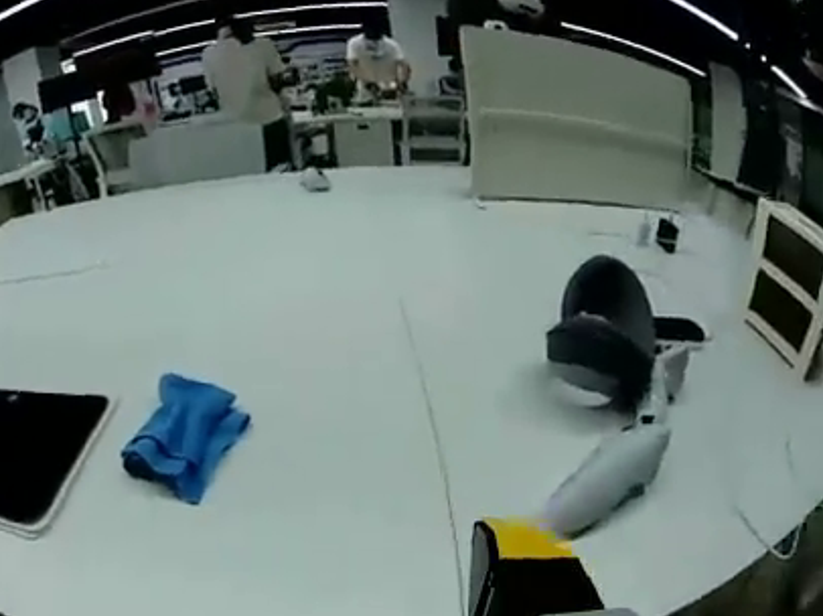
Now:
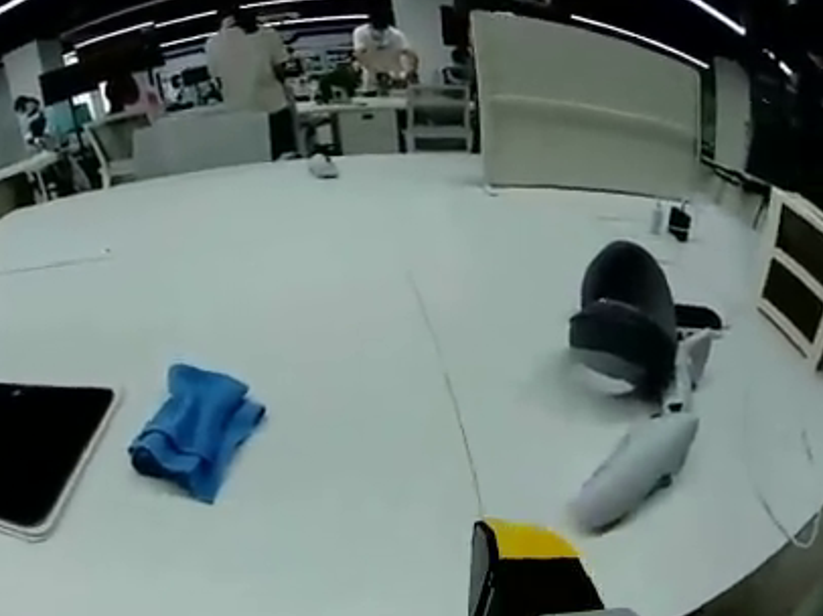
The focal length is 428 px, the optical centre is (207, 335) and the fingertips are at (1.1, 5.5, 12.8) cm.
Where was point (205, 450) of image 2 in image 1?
[193, 455]
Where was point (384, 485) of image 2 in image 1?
[361, 490]
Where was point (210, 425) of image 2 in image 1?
[198, 431]
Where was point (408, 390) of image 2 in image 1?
[388, 401]
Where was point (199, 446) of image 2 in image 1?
[187, 451]
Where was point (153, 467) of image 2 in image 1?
[143, 470]
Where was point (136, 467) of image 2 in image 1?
[128, 469]
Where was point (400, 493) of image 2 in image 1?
[376, 499]
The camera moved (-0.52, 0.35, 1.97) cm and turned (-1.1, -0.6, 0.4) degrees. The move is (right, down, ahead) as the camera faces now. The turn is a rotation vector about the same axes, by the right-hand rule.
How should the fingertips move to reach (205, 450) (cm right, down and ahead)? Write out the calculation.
Match in image 1: (193, 455)
Lens distortion: small
With the camera's turn undone = (193, 455) rotated by (1.1, 0.6, -0.4) degrees = (198, 446)
Shift in x = 198 - 205 = -7 px, too small to triangulate
Depth by eye ~ 28.8 cm
Right of the camera ~ -0.1 cm
Down from the camera ~ 8.0 cm
From the fingertips = (right, down, depth) - fingertips = (-0.1, 8.0, 28.8) - (1.1, 5.5, 12.8) = (-1.2, 2.5, 16.0) cm
Between the fingers? no
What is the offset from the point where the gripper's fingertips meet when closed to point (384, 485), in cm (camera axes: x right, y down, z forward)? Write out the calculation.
Match in image 1: (361, 490)
Lens distortion: too large to triangulate
Depth by eye ~ 24.4 cm
Right of the camera ~ 11.3 cm
Down from the camera ~ 9.5 cm
From the fingertips = (right, down, depth) - fingertips = (11.3, 9.5, 24.4) - (1.1, 5.5, 12.8) = (10.2, 4.0, 11.6) cm
Between the fingers? no
